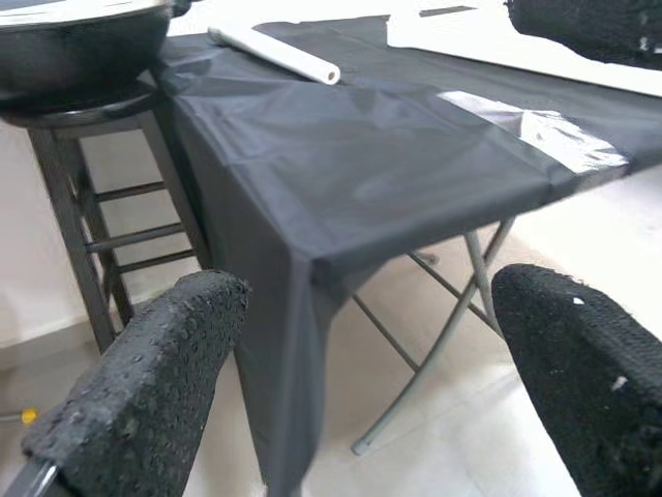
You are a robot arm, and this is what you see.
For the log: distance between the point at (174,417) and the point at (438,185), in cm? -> 26.3 cm
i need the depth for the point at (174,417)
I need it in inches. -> 2.7 in
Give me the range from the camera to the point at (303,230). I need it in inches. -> 10.3 in
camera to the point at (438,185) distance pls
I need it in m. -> 0.301 m
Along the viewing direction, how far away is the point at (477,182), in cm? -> 30.3 cm
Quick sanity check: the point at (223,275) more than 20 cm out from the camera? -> no
